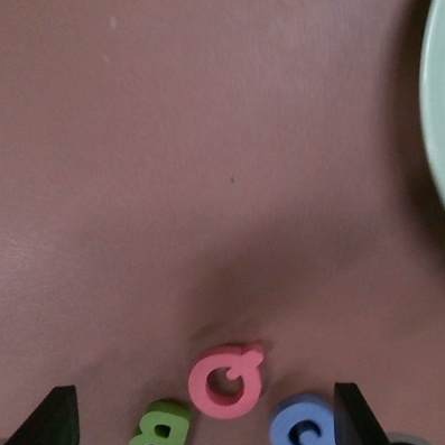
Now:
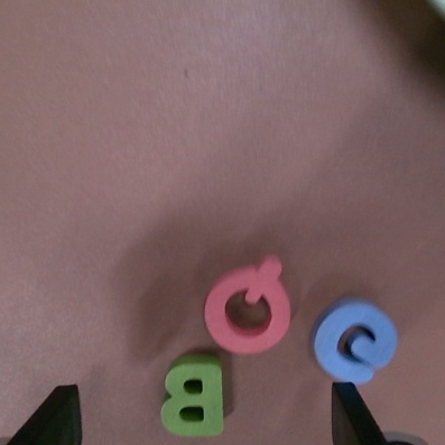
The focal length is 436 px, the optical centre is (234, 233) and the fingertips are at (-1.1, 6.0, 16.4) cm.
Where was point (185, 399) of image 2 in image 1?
[152, 439]
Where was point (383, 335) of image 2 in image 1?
[328, 435]
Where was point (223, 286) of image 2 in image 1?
[211, 359]
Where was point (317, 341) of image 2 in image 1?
[274, 424]
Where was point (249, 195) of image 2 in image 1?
[254, 291]
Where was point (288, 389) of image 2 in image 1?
out of view
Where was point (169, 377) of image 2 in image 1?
[145, 417]
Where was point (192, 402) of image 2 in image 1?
[157, 443]
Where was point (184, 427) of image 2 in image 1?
out of view
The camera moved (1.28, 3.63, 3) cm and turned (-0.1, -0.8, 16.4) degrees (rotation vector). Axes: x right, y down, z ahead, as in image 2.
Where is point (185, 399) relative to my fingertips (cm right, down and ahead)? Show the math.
Match in image 1: (152, 439)
Lens distortion: small
Corrected for the turn = (152, 439) rotated by (0.1, 0.8, -16.4) degrees = (219, 452)
Shift in y = 452 - 399 = 53 px
Pixels from centre = 452 - 233 = 219 px
Depth = (focal length · move down - pixels from centre · move ahead) / shift = (436 · 3.63 - 219 · 3) / 53 = (1582.68 - 657) / 53 = 925.68 / 53 = 17.5 cm
Right of the camera = (x - centre x) · depth / focal length = (185 - 234) · 17.5 / 436 = -2.0 cm
Down from the camera = (y - centre y) · depth / focal length = (399 - 233) · 17.5 / 436 = 6.7 cm
Offset = (right, down, depth) - fingertips = (-2.0, 6.7, 17.5) - (-1.1, 6.0, 16.4) = (-0.9, 0.7, 1.1) cm
Would the fingertips close on that exact spot? maybe
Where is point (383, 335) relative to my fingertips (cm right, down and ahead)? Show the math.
Match in image 1: (328, 435)
Lens distortion: small
Corrected for the turn = (328, 435) rotated by (0.1, 0.8, -16.4) degrees = (388, 399)
Shift in y = 399 - 335 = 64 px
Pixels from centre = 399 - 233 = 166 px
Depth = (focal length · move down - pixels from centre · move ahead) / shift = (436 · 3.63 - 166 · 3) / 64 = (1582.68 - 498) / 64 = 1084.68 / 64 = 16.9 cm
Right of the camera = (x - centre x) · depth / focal length = (383 - 234) · 16.9 / 436 = 5.8 cm
Down from the camera = (y - centre y) · depth / focal length = (335 - 233) · 16.9 / 436 = 4.0 cm
Offset = (right, down, depth) - fingertips = (5.8, 4.0, 16.9) - (-1.1, 6.0, 16.4) = (6.9, -2.0, 0.5) cm
Would the fingertips close on that exact spot? no
